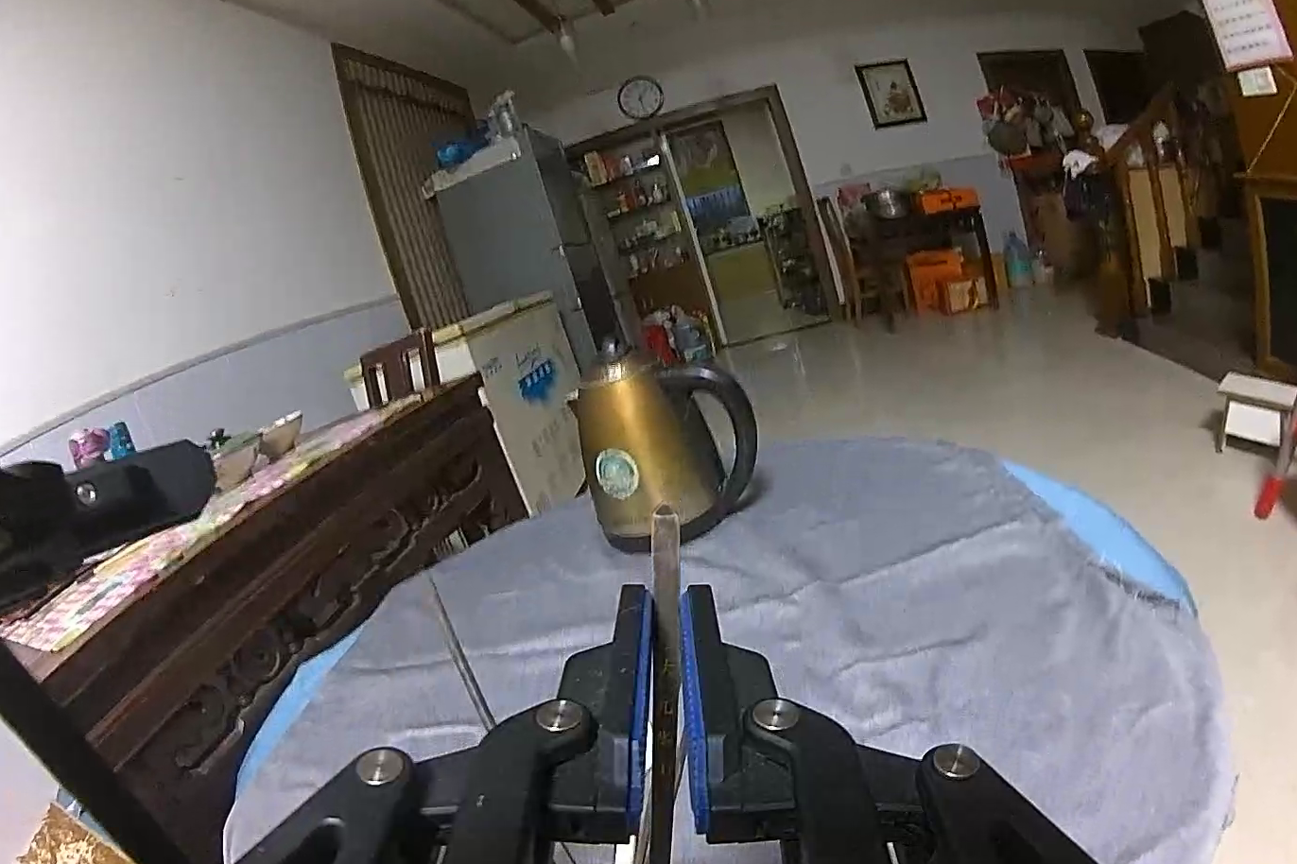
### Splitting the image down the middle and listing items per half, on which half's list, left or right, does the cloth @ 913,596 not appear?
left

### Which way should a virtual pan shift the view, right or left, so that the cloth @ 913,596 drifts toward the centre?
right

